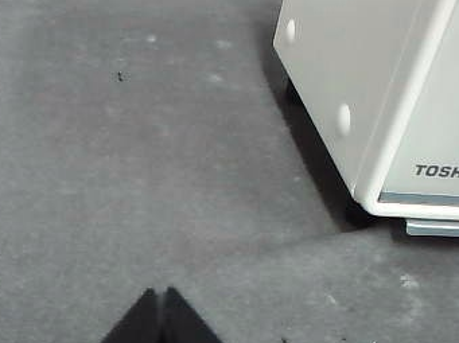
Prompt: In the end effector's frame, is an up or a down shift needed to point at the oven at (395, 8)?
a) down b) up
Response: b)

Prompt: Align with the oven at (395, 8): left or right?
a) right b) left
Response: a)

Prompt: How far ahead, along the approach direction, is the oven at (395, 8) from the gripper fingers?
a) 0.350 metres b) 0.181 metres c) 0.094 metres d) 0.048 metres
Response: b)

